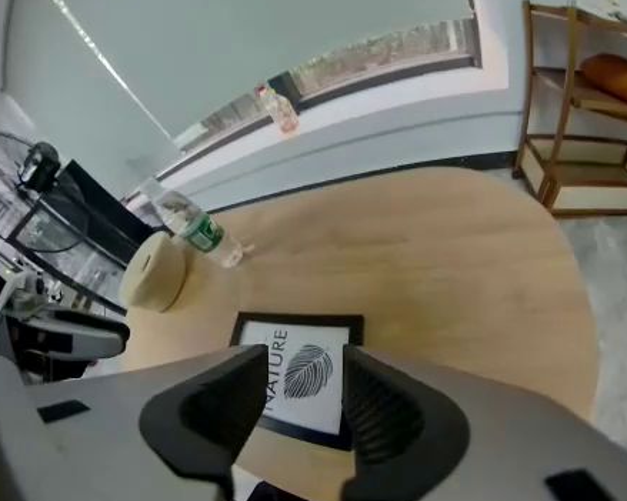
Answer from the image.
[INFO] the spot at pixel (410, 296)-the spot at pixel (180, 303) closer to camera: the spot at pixel (410, 296)
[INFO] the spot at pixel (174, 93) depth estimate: 104.1 centimeters
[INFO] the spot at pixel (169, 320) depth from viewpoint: 46.4 centimeters
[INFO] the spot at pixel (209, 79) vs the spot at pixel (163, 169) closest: the spot at pixel (209, 79)
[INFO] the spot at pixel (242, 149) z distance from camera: 120.5 centimeters
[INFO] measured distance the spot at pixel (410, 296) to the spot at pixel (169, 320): 53.3 centimeters
